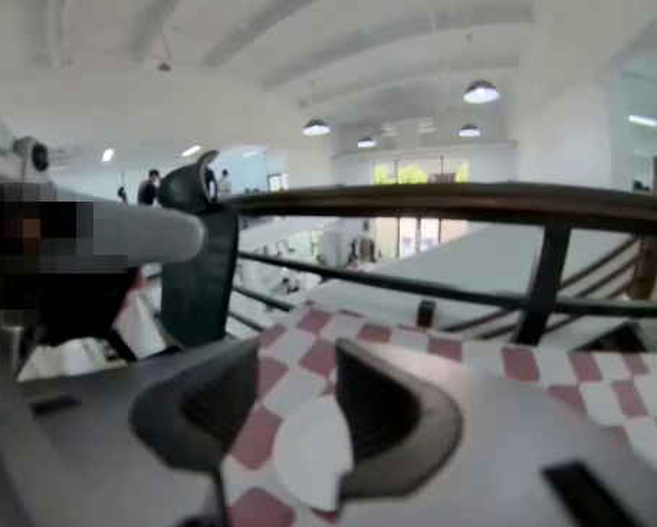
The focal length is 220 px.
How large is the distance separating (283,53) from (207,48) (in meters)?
1.478

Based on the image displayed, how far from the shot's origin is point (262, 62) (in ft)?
10.427

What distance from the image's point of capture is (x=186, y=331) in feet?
1.951

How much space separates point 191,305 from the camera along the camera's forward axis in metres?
0.566

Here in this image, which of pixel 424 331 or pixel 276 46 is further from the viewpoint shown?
pixel 276 46

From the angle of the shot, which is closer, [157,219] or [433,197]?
[157,219]

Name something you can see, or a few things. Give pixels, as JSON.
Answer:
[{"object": "plate", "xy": [309, 451]}]

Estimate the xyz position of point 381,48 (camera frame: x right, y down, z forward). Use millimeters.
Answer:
(1157, -3873, 2889)

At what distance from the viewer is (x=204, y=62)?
8.841 ft

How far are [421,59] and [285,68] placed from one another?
2907 mm

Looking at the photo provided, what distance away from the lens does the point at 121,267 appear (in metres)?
0.072

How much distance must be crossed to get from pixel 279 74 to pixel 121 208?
5.690 m

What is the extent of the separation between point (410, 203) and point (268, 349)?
1.358ft

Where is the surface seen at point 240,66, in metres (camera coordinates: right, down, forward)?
(-1.671, -4.024, 3.146)

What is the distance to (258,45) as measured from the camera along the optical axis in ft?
8.561

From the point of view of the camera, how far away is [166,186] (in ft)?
1.765

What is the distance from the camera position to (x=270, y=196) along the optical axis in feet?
2.045

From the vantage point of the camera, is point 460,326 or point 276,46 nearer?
point 460,326
